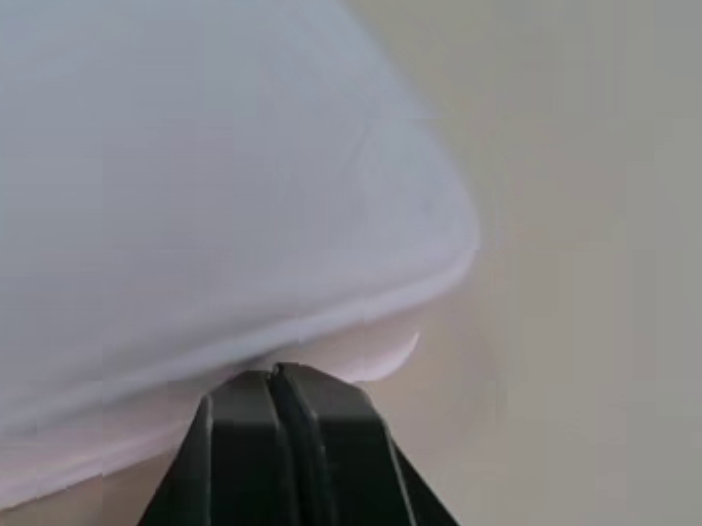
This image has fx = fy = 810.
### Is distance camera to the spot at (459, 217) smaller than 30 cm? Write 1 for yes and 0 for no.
1

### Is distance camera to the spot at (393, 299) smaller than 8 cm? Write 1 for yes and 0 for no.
0

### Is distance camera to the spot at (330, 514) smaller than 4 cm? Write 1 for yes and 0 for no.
0

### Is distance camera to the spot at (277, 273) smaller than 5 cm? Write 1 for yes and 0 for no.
0

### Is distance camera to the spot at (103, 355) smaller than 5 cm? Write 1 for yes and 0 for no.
0

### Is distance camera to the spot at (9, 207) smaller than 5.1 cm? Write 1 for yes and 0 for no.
0

